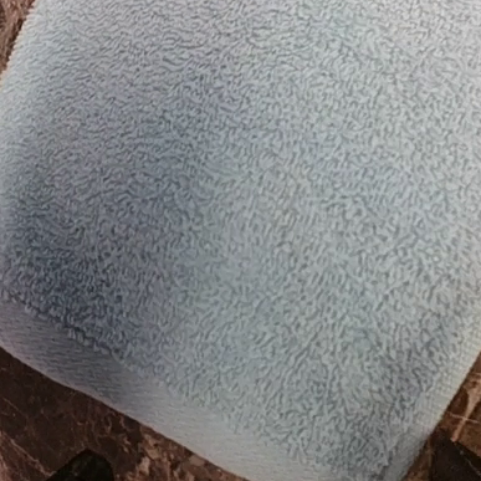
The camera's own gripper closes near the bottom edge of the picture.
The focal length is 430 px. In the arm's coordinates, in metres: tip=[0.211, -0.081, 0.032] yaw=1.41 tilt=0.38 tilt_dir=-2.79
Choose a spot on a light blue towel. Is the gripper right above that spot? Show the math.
Light blue towel: at (264, 179)
Spot straight below the gripper: (281, 449)
Gap right in the picture ≈ -0.003 m
Gap up in the picture ≈ 0.069 m
Picture right, in the arm's axes = (cos(yaw), sin(yaw)) = (cos(1.41), sin(1.41)) = (0.160, 0.987)
Picture up, in the arm's axes = (-sin(yaw), cos(yaw)) = (-0.987, 0.160)
Move = gap right × picture right + gap up × picture up = -0.003 × (0.160, 0.987) + 0.069 × (-0.987, 0.160) = (-0.069, 0.008) m
Goal = tip + move = (0.211, -0.081) + (-0.069, 0.008) = (0.142, -0.073) m
Distance to move = √((-0.069)² + 0.008²) = 0.069 m
Lined up (within 0.02 m)? 0.069 ≥ 0.02, so no
